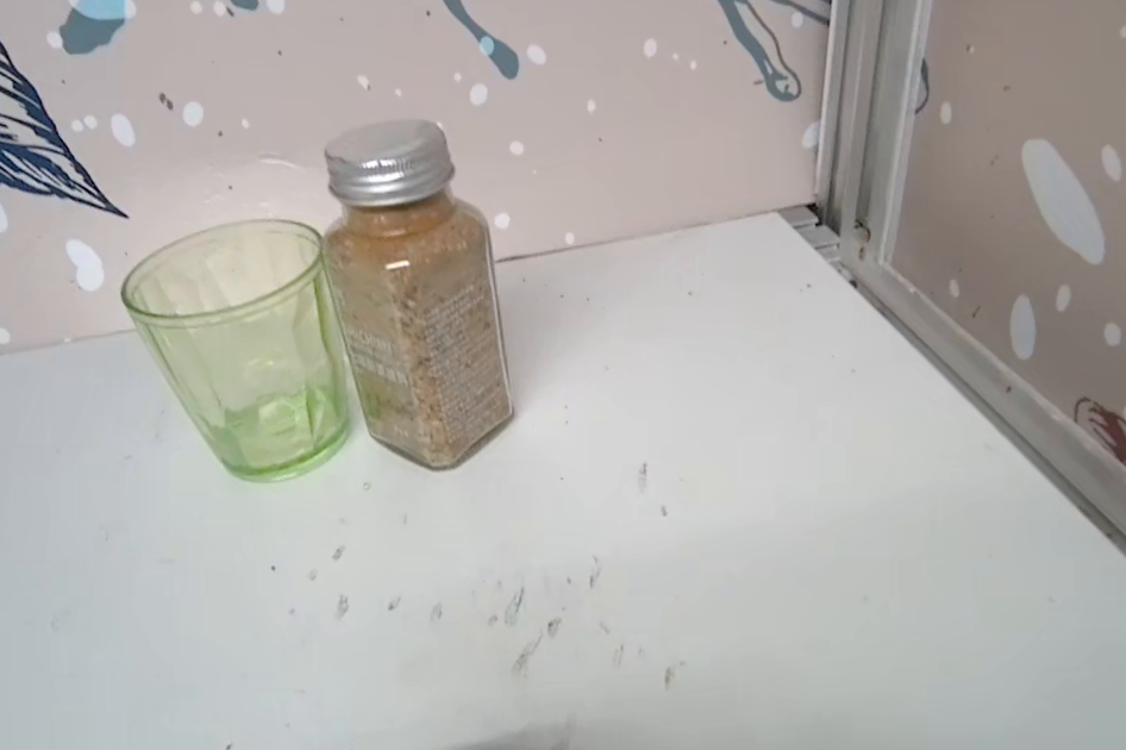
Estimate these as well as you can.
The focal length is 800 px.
**Is the breadth of the metal-capped spice jar smaller than 9 centimeters? Return a boolean.**
true

**Report the depth value at the metal-capped spice jar. Roughly is fine.**
approximately 27 centimeters

